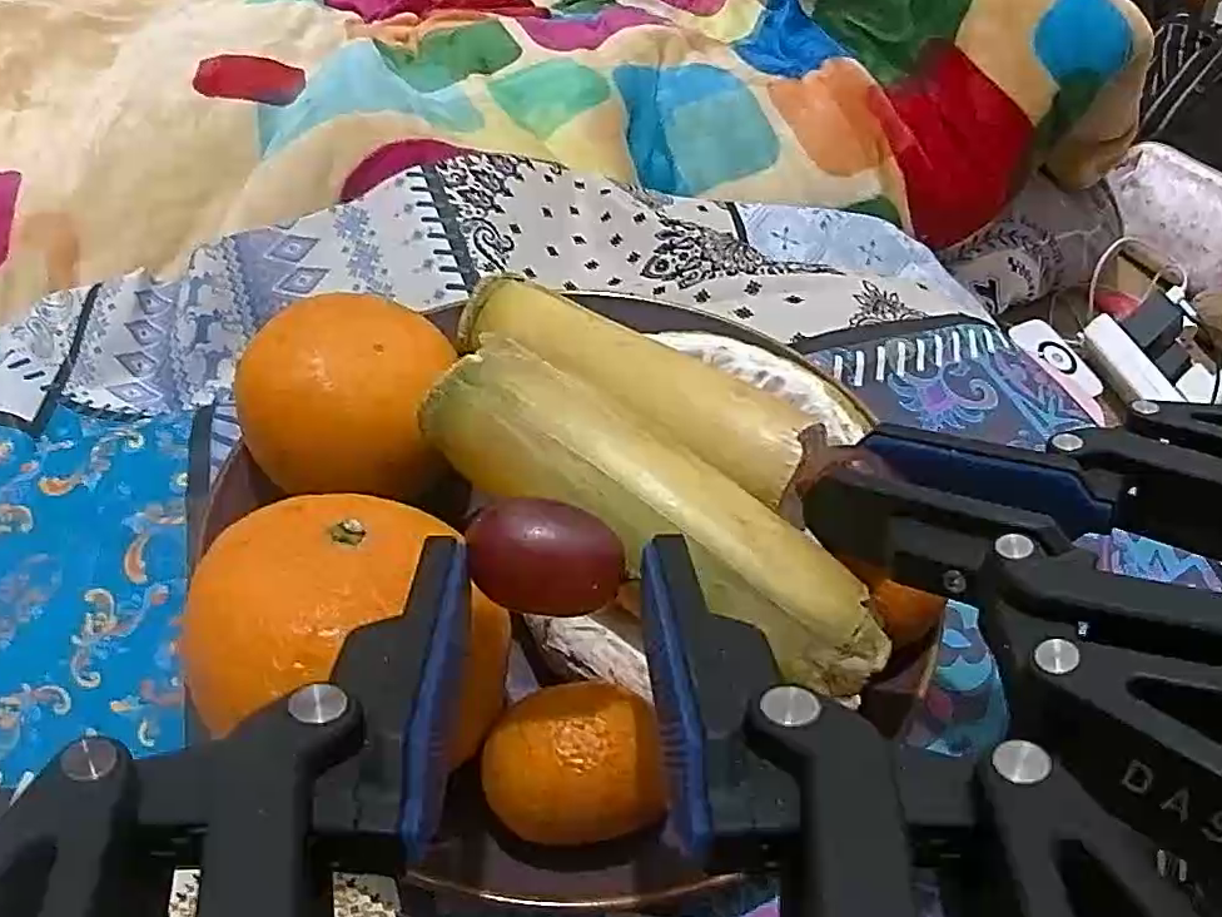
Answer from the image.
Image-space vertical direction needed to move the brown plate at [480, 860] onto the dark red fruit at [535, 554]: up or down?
Up.
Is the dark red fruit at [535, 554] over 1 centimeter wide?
Yes.
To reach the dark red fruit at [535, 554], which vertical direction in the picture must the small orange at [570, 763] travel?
Up.
